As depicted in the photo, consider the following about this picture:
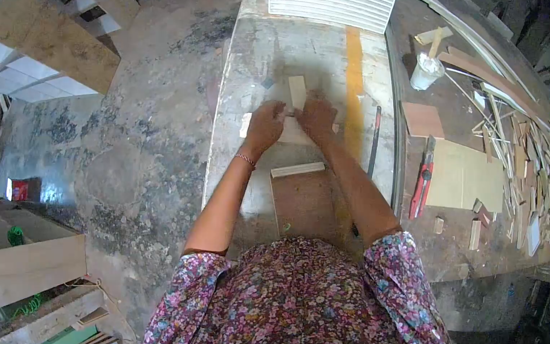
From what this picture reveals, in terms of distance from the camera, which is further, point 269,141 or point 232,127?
point 232,127

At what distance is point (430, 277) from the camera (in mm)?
403

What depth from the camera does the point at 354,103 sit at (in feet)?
1.65

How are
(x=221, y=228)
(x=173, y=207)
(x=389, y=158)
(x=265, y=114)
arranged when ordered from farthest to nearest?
(x=173, y=207) → (x=389, y=158) → (x=265, y=114) → (x=221, y=228)

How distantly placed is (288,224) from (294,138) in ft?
0.62

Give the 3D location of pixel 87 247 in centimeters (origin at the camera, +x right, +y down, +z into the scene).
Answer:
(-163.6, 60.9, 134.1)

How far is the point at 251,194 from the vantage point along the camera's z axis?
481 millimetres

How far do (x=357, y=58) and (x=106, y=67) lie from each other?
6.864 feet

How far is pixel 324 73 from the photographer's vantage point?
509 mm

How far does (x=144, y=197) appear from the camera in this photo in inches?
52.09

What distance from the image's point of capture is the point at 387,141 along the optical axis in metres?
0.49

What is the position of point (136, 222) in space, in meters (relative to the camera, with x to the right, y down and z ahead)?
(-0.983, 0.333, 1.324)

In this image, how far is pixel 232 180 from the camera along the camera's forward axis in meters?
0.34

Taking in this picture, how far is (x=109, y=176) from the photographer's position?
1.35 m

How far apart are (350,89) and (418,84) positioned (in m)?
0.18

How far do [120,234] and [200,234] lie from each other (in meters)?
1.48

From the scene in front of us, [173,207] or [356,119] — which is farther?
[173,207]

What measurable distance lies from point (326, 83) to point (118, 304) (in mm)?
2101

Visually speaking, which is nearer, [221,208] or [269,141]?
[221,208]

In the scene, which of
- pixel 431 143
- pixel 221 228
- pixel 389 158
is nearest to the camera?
pixel 221 228

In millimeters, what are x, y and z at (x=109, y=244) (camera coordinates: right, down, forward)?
(-1293, 532, 1315)

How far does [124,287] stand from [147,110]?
4.594ft

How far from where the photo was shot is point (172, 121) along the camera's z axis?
54.20 inches
